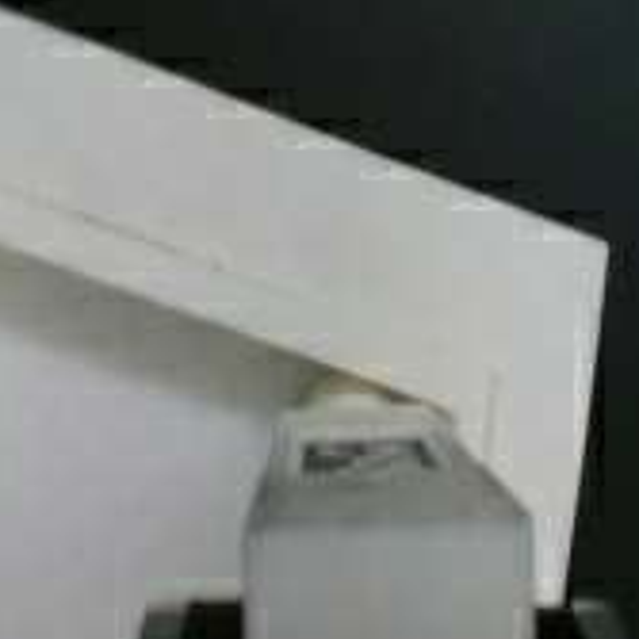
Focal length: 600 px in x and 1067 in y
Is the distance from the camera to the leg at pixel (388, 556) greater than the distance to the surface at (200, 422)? no
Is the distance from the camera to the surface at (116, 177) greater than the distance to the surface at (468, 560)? yes
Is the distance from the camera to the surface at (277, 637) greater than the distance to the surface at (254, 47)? no
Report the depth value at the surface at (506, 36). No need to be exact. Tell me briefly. About 6 inches from the camera.
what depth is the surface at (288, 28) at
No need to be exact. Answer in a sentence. It's about 6 inches away.
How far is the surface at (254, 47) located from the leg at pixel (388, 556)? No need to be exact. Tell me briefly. About 4 inches, straight-line.
